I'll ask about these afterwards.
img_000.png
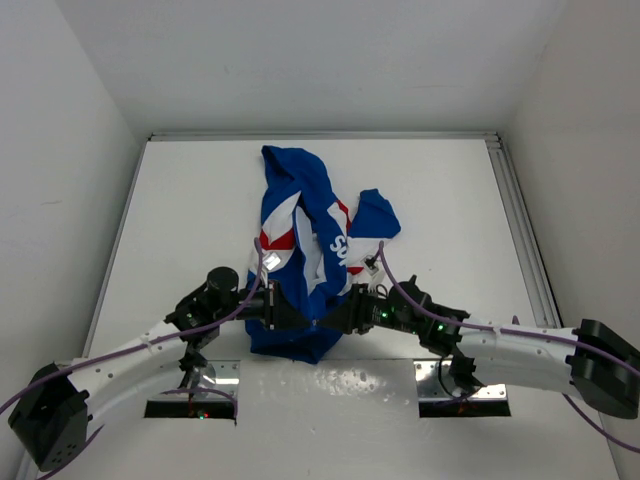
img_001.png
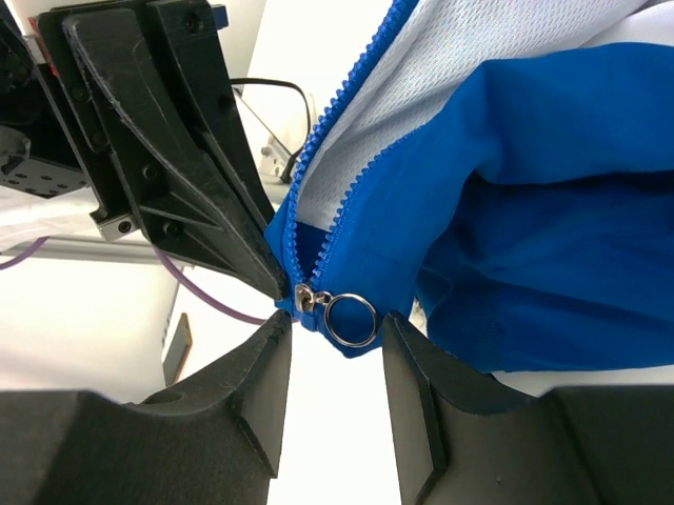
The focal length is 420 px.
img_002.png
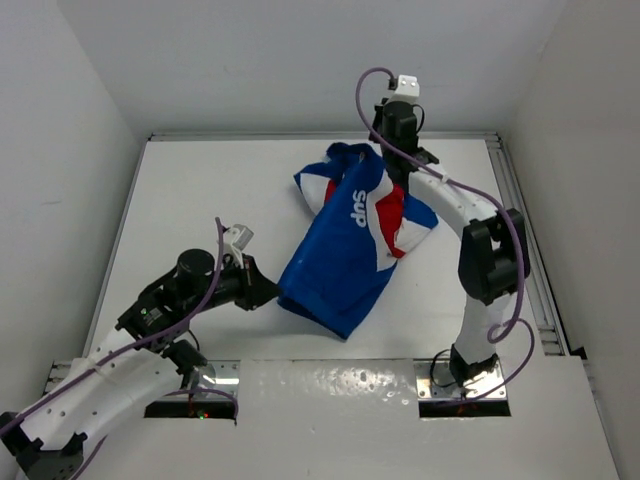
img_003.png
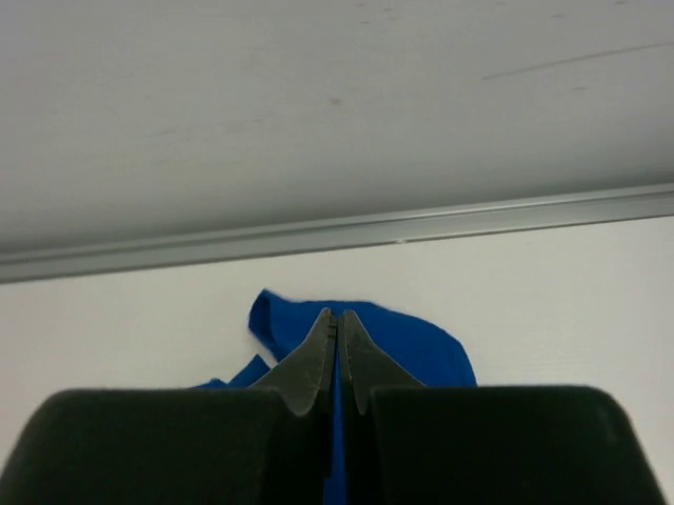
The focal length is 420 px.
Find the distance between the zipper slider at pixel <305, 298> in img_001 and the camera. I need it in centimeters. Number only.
15.7
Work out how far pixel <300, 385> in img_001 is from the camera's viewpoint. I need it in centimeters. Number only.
41.6
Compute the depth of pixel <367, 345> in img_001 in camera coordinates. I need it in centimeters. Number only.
15.6
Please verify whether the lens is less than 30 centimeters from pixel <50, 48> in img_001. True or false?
True
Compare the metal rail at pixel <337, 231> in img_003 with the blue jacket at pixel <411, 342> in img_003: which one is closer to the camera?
blue jacket
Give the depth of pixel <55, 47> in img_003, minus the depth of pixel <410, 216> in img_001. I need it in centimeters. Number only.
20.4
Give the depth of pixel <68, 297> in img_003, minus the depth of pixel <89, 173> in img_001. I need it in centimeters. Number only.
30.8
